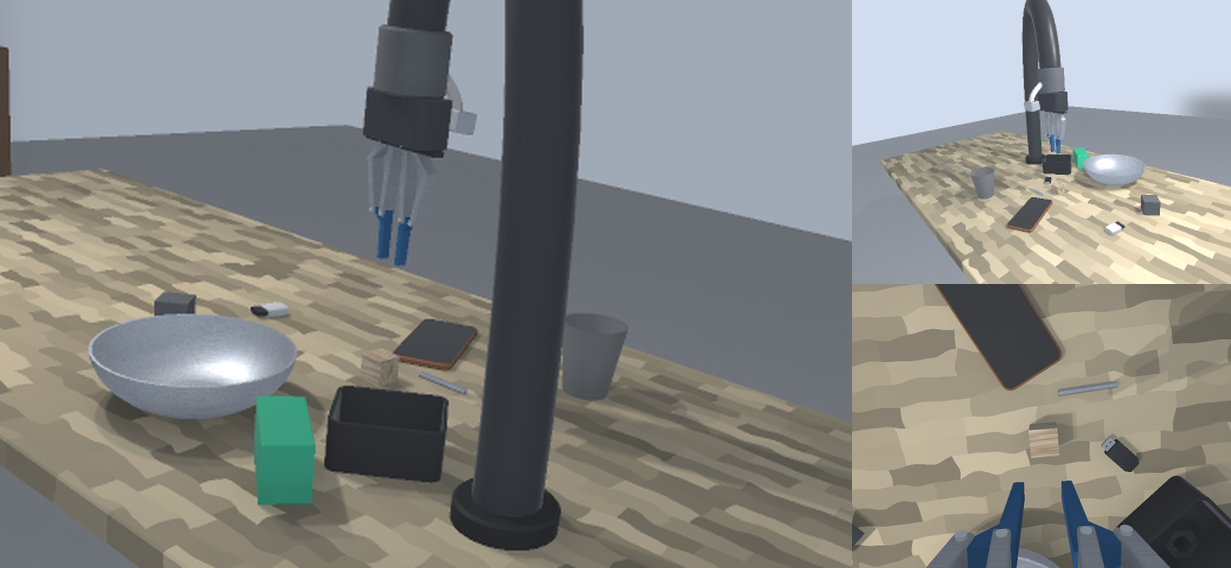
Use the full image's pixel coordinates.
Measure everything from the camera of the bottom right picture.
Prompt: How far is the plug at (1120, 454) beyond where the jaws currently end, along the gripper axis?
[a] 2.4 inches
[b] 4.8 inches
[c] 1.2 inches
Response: b

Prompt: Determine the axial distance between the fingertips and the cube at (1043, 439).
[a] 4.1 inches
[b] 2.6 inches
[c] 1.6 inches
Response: a

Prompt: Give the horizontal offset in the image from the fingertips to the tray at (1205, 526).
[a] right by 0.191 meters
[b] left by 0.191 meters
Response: a

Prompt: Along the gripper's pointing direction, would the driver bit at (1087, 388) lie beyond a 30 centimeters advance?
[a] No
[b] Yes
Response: a

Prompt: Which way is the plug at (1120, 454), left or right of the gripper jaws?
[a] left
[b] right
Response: b

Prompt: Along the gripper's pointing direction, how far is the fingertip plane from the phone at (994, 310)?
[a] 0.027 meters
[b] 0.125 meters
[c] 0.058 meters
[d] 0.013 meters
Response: b

